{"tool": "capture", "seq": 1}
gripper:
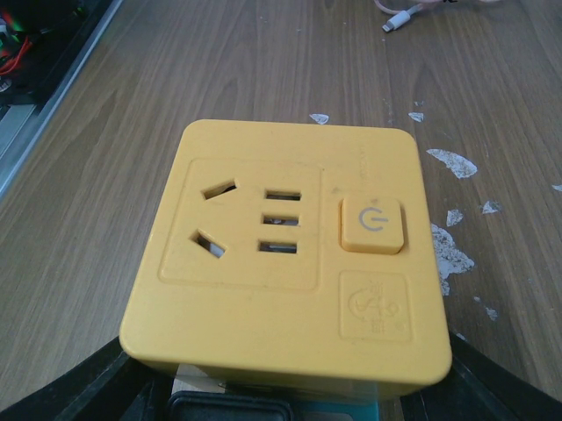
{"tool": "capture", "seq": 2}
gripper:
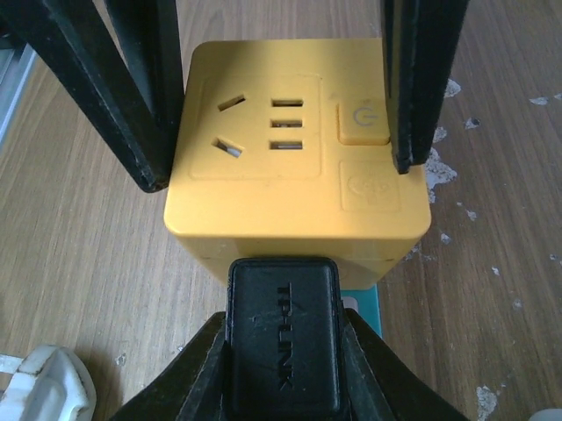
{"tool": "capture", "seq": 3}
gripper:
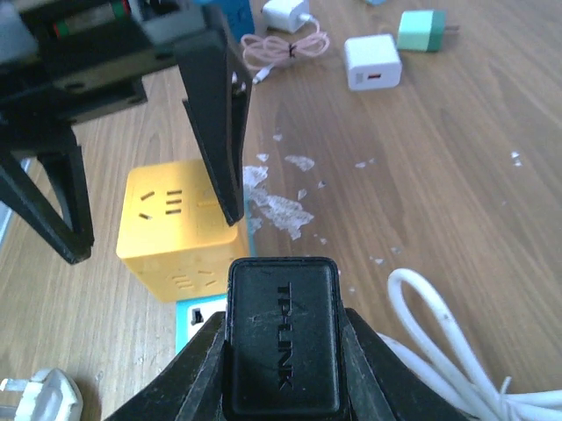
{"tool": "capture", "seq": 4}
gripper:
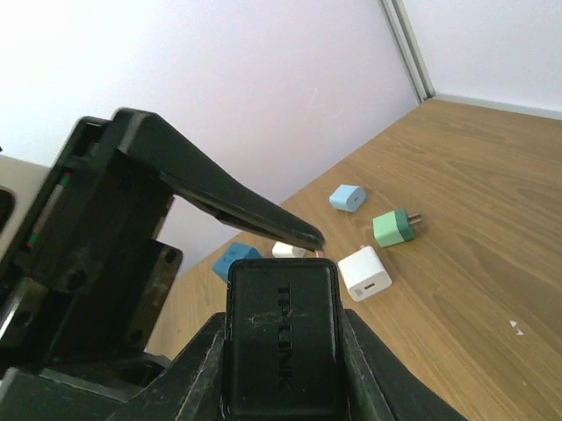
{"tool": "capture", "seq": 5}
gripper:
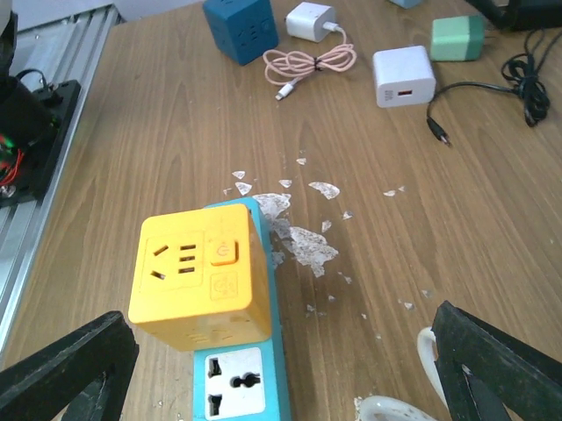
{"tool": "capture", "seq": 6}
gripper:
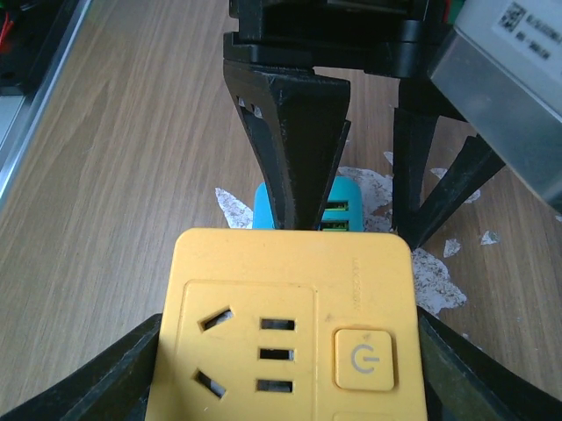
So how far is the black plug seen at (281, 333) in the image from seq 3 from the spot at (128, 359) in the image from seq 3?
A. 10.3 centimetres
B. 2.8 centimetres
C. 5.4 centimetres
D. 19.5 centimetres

D.

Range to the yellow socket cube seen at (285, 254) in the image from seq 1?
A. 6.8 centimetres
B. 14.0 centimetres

A.

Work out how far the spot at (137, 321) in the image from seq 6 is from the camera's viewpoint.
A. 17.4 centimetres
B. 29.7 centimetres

A.

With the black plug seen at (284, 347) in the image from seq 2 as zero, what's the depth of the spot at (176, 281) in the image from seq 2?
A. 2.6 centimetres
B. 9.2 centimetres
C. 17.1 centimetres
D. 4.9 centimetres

B.

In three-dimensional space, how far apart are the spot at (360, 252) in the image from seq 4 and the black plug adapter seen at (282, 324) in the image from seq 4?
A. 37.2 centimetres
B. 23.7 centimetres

A.

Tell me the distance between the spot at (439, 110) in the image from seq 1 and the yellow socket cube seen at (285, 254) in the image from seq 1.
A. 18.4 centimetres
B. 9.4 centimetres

A.

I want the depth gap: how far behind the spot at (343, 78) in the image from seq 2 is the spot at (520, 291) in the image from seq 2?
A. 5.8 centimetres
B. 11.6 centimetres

A.

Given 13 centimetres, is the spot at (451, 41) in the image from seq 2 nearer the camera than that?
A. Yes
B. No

A.

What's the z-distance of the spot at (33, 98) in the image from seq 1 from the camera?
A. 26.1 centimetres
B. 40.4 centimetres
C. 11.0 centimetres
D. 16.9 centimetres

A.

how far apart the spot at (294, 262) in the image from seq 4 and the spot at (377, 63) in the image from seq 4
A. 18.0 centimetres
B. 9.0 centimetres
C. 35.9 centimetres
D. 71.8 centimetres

D.

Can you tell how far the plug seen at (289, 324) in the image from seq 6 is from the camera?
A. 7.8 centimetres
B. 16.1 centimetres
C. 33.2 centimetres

A.

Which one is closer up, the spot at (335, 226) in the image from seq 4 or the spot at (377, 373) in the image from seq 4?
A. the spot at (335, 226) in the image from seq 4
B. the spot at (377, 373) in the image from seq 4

B.

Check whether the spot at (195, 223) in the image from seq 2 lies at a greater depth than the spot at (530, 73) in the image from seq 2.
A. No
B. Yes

A.

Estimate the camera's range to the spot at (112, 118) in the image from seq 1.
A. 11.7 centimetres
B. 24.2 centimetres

B.

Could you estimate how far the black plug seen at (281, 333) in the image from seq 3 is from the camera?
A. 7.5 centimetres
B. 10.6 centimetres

A.

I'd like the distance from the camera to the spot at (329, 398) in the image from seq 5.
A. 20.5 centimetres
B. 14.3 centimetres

A.

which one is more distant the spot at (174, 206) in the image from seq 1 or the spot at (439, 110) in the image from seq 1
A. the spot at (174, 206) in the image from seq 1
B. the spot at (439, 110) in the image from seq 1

B.

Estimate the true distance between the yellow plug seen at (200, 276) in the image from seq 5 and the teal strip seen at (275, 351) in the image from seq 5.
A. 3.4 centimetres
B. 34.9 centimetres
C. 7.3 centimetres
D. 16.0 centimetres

C.

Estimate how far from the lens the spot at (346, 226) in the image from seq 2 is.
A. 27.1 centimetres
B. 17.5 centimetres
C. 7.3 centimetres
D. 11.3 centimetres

C.

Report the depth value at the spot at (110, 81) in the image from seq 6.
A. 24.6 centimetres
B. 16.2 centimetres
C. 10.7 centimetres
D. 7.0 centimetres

A.

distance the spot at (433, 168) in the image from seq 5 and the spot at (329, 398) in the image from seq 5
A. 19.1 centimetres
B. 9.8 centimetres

A.

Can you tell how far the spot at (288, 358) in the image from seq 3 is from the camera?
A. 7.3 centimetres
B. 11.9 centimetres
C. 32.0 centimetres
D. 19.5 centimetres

A.

